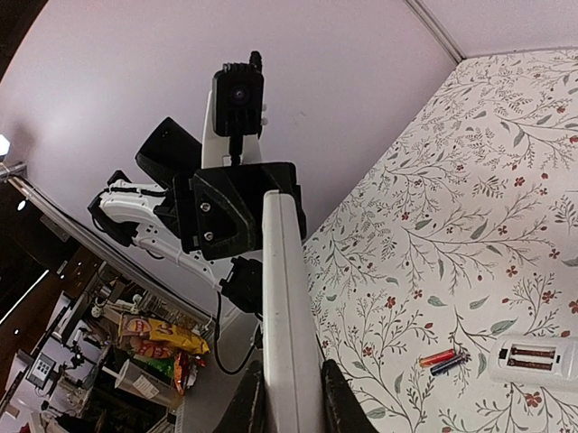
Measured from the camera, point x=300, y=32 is 633 millimeters away.
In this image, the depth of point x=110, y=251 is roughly 721 millimeters.
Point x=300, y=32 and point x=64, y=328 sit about 1039 millimeters from each other.
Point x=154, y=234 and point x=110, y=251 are 310 millimeters apart.
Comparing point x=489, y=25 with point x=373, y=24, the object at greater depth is point x=373, y=24.
